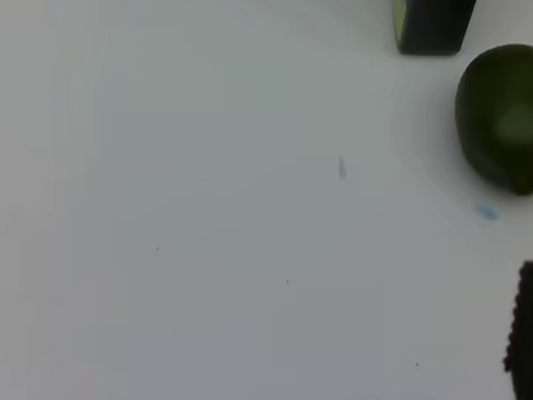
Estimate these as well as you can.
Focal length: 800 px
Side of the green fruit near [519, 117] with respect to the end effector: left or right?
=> Right.
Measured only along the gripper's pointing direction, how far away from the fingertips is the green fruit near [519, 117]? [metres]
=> ~0.232 m.
